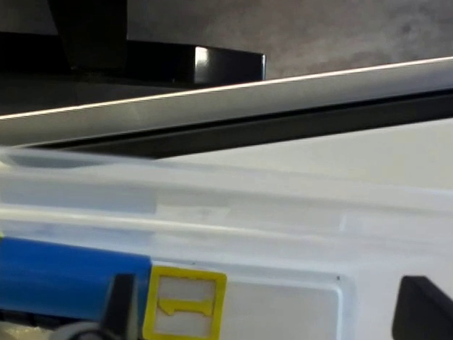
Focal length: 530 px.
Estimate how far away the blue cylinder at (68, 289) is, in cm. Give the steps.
Physical size ~ 2.8 cm
Edge pixels: (65, 316), (74, 246)
Apparent size = sqrt((74 - 65)**2 + (316 - 246)**2) = 71 px
Depth = focal length * physical size / apparent size = 530 * 2.8 / 71 = 20.9 cm
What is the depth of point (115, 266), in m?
0.205
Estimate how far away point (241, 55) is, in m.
1.058
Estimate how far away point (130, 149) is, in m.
0.289
